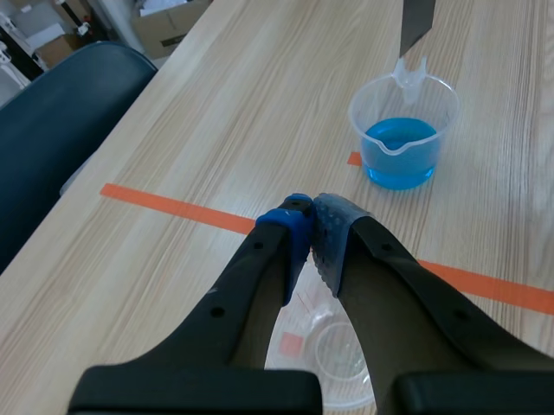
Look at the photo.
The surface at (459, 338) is 245 millimetres above the table.
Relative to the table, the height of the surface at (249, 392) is 266 millimetres.
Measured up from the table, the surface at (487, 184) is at 0 millimetres.
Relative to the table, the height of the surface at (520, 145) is 0 millimetres.
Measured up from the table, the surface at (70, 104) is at 32 millimetres.
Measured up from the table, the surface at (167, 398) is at 269 millimetres.
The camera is 312 millimetres above the table.
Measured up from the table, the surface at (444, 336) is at 244 millimetres.
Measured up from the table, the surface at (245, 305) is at 246 millimetres.
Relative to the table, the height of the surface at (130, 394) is 270 millimetres.
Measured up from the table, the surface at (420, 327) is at 237 millimetres.
